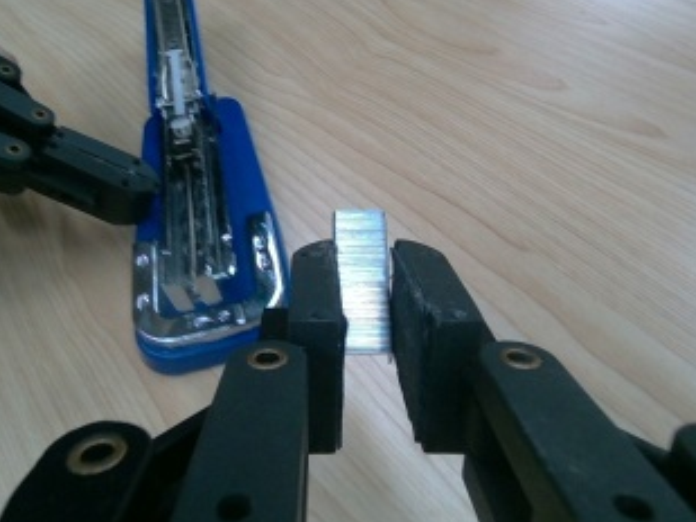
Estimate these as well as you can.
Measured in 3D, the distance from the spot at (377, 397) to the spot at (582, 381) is 0.07 m.
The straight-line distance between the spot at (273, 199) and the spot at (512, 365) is 0.16 m.
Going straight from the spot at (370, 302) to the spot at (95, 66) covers 0.27 m.
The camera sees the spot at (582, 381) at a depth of 0.16 m.
